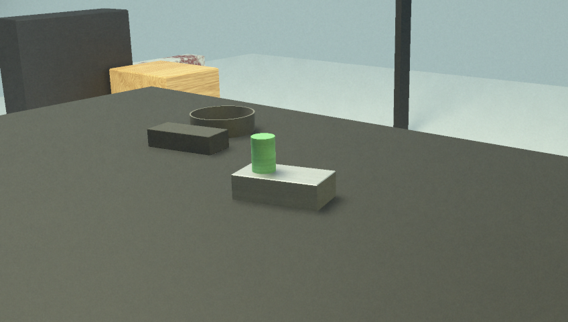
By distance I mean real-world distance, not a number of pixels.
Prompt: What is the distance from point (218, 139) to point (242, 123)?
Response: 5.5 centimetres

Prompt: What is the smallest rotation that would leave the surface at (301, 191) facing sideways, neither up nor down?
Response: 0 deg

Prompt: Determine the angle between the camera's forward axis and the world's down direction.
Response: 74 deg

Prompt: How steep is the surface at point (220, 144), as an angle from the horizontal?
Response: 90 deg

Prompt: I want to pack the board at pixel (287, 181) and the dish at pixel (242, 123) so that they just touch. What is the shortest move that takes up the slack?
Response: 14.5 centimetres

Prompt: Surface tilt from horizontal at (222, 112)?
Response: 89 deg

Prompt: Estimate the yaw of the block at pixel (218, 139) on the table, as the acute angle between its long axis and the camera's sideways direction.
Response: 30 deg

